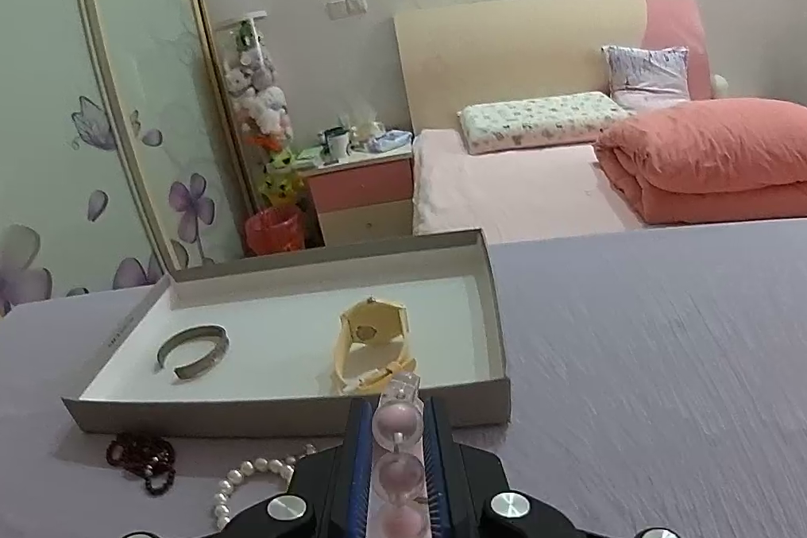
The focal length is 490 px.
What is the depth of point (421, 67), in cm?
203.6
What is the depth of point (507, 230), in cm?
121.3
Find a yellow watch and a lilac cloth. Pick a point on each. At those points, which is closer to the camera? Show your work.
Yellow watch: pixel (374, 323), depth ≈ 34.0 cm
Lilac cloth: pixel (771, 391), depth ≈ 24.0 cm
Depths: 24.0 < 34.0
Closer to the camera: lilac cloth
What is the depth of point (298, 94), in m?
2.189
